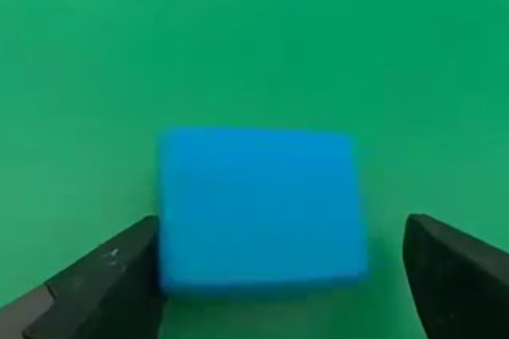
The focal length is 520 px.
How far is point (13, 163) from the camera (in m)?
0.11
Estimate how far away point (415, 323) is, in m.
0.12
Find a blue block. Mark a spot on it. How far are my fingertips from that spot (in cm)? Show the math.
Where the fingertips would meet: pixel (282, 245), depth ≈ 11.0 cm
Blue block: pixel (259, 214), depth ≈ 9.9 cm
Forward = object depth - fingertip depth = 9.9 - 11.0 = -1.1 cm
Right of the fingertips ≈ -0.5 cm
Down from the fingertips ≈ -0.8 cm
Straight-line distance = sqrt(forward^2 + right^2 + down^2) = sqrt((-1.1)^2 + (-0.5)^2 + (-0.8)^2) = 1.4 cm
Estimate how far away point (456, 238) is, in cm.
9.0
